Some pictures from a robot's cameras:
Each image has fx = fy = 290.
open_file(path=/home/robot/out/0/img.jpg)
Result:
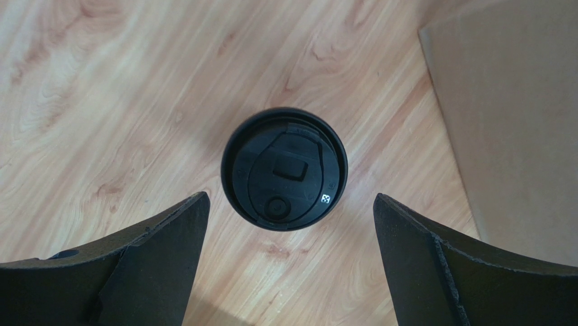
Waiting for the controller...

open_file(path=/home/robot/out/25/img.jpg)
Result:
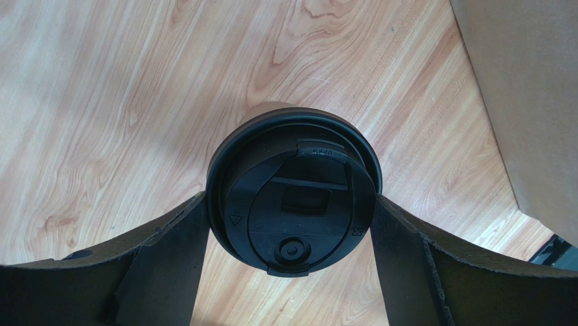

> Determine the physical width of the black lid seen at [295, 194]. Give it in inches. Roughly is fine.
3 inches
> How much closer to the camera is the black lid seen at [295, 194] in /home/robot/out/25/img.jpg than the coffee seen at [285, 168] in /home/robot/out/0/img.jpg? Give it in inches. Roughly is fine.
3 inches
